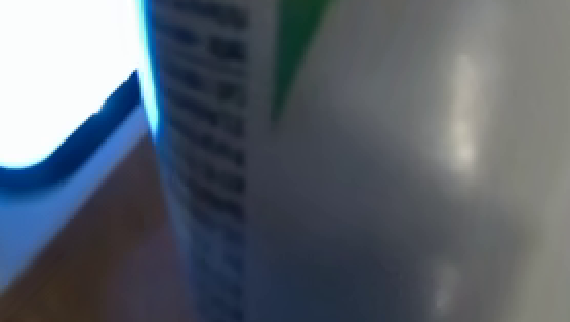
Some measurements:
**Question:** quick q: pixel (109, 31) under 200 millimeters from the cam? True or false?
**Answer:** True

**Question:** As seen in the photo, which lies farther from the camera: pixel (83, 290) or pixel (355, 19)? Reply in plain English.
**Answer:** pixel (83, 290)

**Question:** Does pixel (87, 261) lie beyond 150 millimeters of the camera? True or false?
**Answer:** True

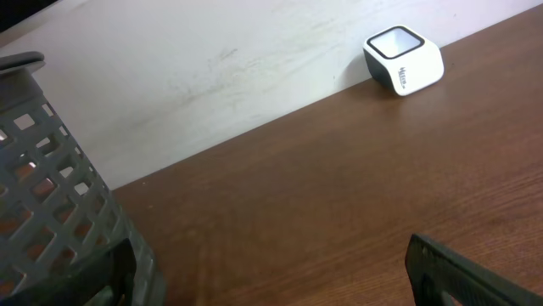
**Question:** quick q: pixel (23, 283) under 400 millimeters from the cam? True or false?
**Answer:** True

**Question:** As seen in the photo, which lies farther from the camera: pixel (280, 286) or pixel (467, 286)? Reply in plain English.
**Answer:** pixel (280, 286)

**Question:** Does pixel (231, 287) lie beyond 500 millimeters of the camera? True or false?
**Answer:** False

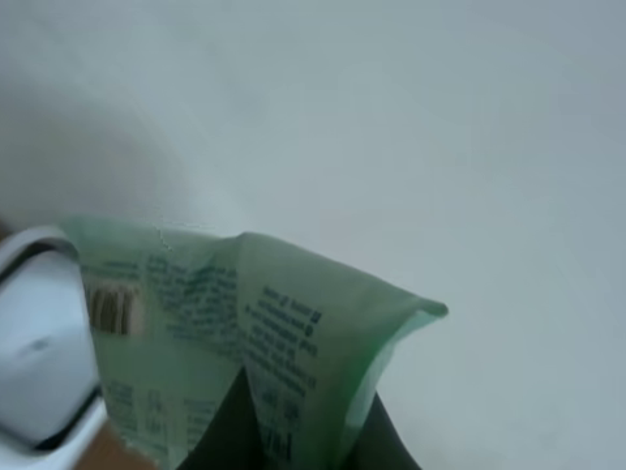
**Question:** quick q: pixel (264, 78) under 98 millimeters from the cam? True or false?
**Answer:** False

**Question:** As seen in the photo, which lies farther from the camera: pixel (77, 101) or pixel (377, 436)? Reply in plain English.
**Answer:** pixel (77, 101)

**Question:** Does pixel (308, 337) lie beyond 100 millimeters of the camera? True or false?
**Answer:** False

